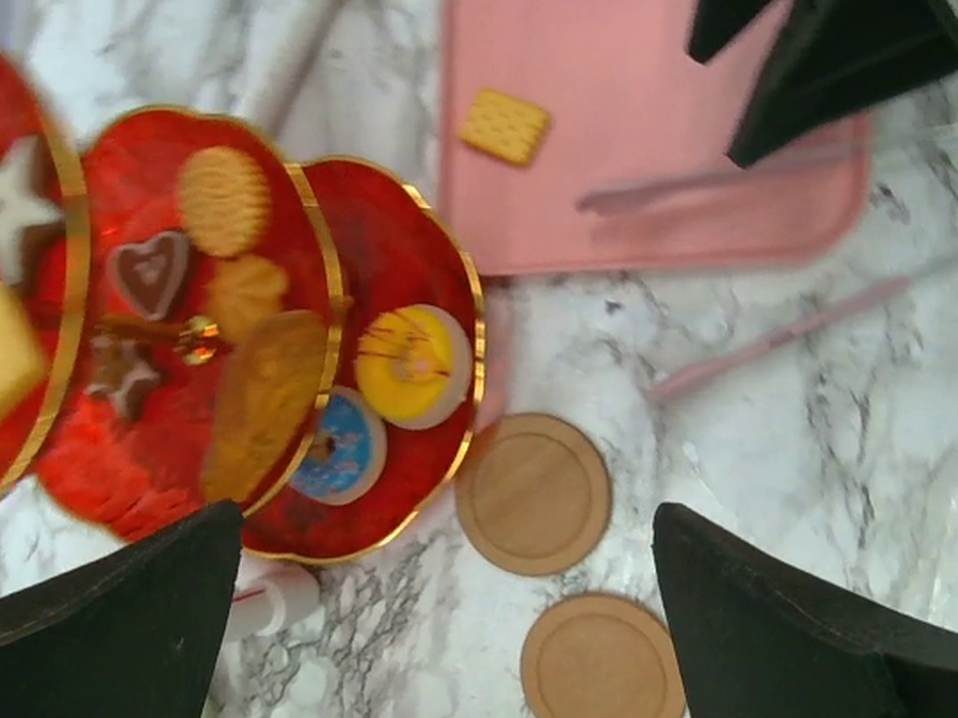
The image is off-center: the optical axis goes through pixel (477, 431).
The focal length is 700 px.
Compute the position of the rectangular biscuit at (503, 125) relative to the camera in inches. Axis convention: x right, y down, z forward. [0.6, -6.7, 15.2]
